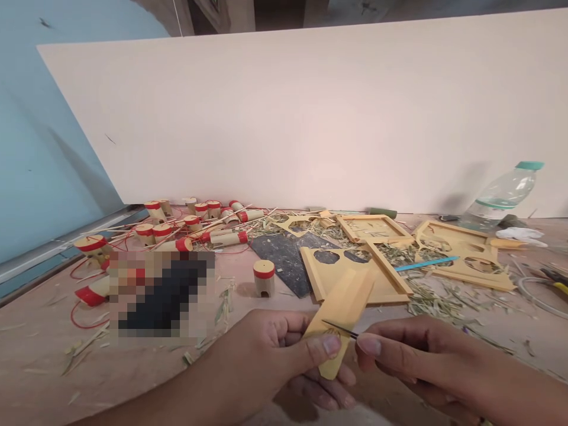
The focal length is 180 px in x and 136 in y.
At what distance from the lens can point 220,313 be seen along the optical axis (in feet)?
0.826

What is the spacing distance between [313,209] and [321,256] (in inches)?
8.39

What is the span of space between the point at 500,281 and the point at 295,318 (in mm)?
368

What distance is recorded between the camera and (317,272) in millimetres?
308

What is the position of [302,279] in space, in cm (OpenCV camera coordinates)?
(3.1, 14.8, 30.6)

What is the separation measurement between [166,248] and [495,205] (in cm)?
70.6

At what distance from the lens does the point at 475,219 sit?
1.554ft

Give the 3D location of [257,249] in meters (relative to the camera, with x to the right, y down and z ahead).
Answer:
(-0.056, 0.100, 0.379)

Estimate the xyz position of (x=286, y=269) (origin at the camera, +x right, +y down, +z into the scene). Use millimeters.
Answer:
(5, 133, 326)

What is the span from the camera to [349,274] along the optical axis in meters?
0.198

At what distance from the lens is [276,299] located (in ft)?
0.903

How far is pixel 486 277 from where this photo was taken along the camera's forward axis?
32.5 centimetres

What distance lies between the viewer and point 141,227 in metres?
0.368

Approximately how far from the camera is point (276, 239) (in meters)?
0.414

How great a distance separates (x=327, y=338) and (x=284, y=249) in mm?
222

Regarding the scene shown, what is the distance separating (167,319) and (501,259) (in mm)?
604

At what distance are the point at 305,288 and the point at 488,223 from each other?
50.9 centimetres

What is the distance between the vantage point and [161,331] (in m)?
0.229
